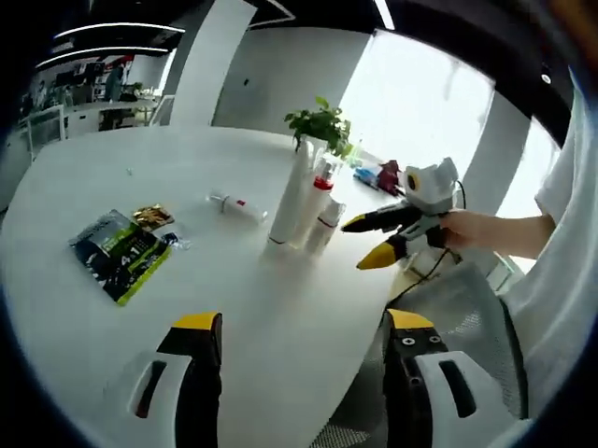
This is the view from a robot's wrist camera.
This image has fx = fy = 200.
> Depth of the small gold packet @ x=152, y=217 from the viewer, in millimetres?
The small gold packet @ x=152, y=217 sits about 263 millimetres away.
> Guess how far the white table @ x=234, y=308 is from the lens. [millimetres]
Looks like 208 millimetres.
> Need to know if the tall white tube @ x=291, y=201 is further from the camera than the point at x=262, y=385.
Yes.
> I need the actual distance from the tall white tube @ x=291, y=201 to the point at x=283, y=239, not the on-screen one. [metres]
approx 0.065 metres
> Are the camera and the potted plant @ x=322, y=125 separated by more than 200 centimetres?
No.
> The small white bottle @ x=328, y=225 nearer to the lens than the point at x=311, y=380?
No.
